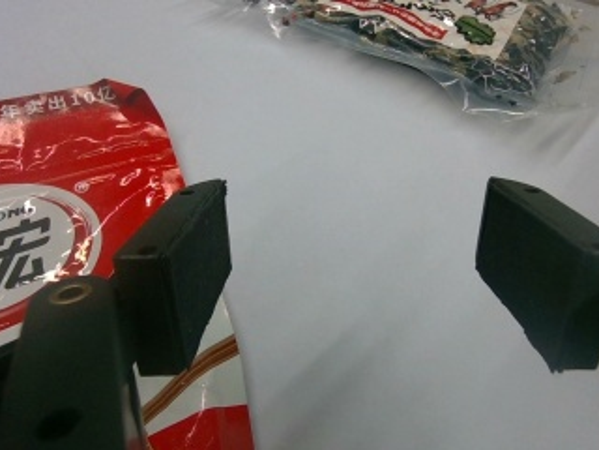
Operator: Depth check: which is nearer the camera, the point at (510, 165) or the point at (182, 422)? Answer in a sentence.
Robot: The point at (182, 422) is nearer the lens.
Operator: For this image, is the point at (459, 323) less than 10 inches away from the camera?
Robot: yep
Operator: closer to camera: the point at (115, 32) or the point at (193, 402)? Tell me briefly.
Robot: the point at (193, 402)
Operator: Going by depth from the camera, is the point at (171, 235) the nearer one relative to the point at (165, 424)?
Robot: yep
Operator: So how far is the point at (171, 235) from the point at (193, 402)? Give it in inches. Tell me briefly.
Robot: 3 inches or so.
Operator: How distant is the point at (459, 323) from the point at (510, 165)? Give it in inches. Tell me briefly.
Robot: Just about 4 inches.
